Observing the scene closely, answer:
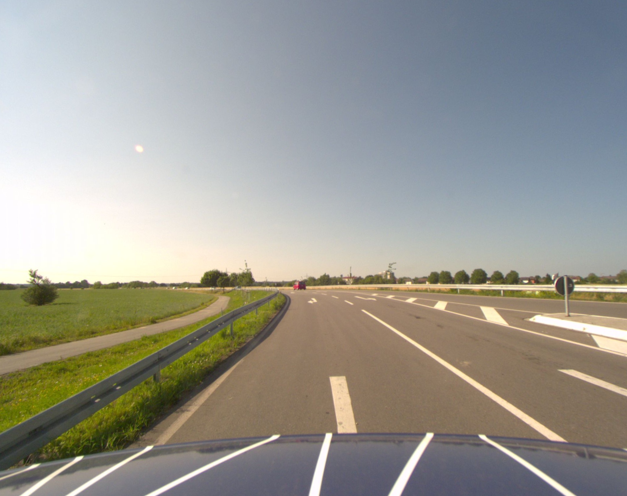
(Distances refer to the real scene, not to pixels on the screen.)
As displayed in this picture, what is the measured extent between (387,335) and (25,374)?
9.84m

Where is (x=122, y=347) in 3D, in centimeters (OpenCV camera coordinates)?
(-762, 400, 1206)

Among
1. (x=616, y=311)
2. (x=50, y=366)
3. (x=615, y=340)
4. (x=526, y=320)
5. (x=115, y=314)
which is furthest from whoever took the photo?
(x=115, y=314)

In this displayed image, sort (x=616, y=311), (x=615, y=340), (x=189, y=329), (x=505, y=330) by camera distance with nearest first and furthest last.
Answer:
(x=615, y=340)
(x=505, y=330)
(x=616, y=311)
(x=189, y=329)

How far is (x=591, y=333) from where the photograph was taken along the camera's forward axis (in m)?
6.85

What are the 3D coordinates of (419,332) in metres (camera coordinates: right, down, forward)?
(3.17, 2.50, 8.48)

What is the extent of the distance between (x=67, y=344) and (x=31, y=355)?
284 cm

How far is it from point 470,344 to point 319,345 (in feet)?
12.3

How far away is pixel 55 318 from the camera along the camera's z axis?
27172 millimetres

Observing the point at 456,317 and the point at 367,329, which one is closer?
the point at 367,329

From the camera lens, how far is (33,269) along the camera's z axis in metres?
56.7

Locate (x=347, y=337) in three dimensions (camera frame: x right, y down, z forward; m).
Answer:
(1.00, 2.55, 8.23)

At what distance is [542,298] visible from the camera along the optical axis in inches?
645

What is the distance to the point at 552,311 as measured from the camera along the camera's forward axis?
11.4 meters

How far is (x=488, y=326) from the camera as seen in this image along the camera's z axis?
8.77 meters

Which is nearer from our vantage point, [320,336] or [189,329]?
[320,336]

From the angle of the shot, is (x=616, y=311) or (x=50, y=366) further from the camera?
(x=616, y=311)

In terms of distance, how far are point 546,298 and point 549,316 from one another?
721 cm

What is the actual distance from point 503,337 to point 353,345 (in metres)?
3.95

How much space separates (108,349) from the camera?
476 inches

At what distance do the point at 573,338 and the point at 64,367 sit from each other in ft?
46.6

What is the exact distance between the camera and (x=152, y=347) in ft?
42.5

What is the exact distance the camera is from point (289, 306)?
17911mm
